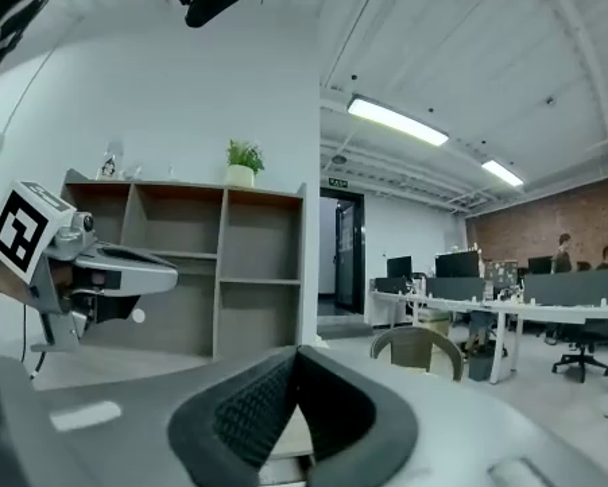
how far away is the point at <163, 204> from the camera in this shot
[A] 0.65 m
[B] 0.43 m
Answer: [A]
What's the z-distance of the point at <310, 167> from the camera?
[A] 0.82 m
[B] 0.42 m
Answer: [A]
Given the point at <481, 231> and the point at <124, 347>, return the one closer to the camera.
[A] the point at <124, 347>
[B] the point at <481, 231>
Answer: [A]
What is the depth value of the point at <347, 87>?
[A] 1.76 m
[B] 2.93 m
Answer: [A]
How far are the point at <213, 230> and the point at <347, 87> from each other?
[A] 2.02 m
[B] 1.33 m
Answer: [A]
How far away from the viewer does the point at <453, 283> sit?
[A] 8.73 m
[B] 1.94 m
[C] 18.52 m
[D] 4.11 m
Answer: [B]
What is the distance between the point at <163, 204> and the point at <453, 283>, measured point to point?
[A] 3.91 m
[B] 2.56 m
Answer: [B]
